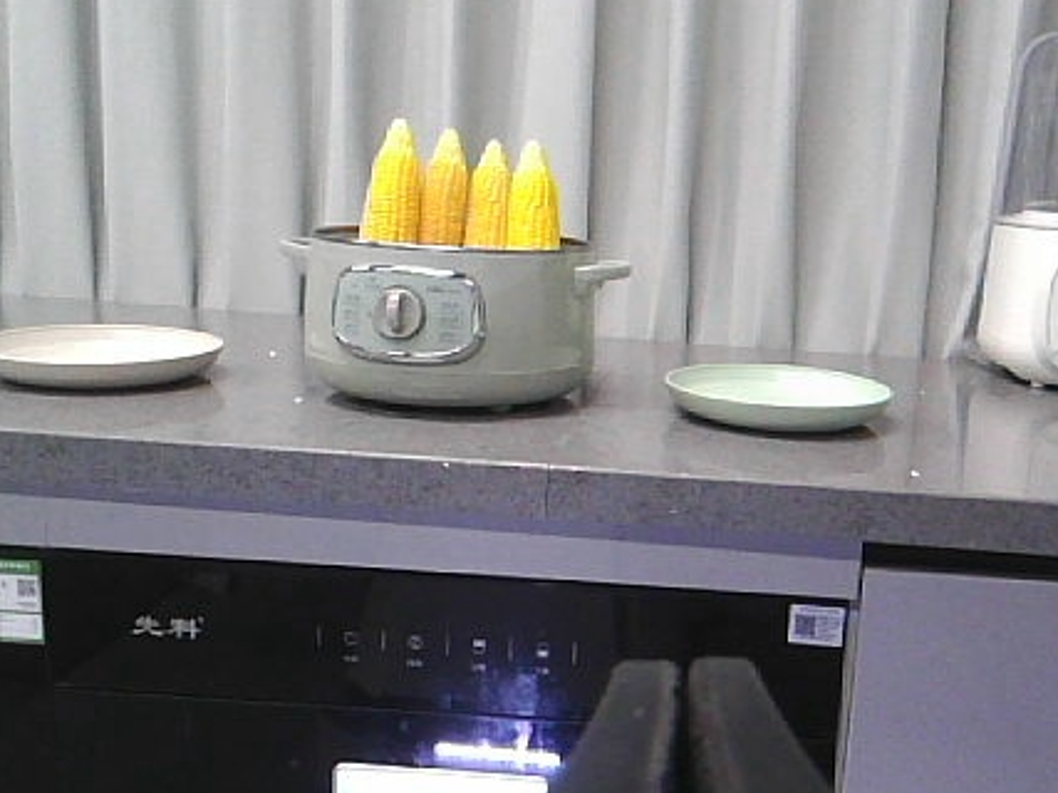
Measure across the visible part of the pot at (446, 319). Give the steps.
True size ~ 23.1 cm
Endpoints: (306, 310), (593, 329)
Size in the image = sqrt((593 - 306)**2 + (329 - 310)**2) = 288 px
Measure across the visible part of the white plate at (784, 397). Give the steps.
True size ~ 17.9 cm
Endpoints: (675, 397), (890, 397)
Size in the image = 890 - 675 = 215 px
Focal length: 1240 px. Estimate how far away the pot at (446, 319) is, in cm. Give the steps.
Depth = focal length * true size / size in the image = 1240 * 23.1 / 288 = 99.5 cm
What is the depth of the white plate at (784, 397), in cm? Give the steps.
Depth = focal length * true size / size in the image = 1240 * 17.9 / 215 = 103.2 cm
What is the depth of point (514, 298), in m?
0.973
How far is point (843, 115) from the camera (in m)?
1.445
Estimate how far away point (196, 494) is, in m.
0.889
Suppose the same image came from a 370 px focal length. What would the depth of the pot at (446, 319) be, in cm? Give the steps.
Depth = focal length * true size / size in the image = 370 * 23.1 / 288 = 29.7 cm
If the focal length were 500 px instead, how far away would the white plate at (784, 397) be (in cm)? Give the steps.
Depth = focal length * true size / size in the image = 500 * 17.9 / 215 = 41.6 cm
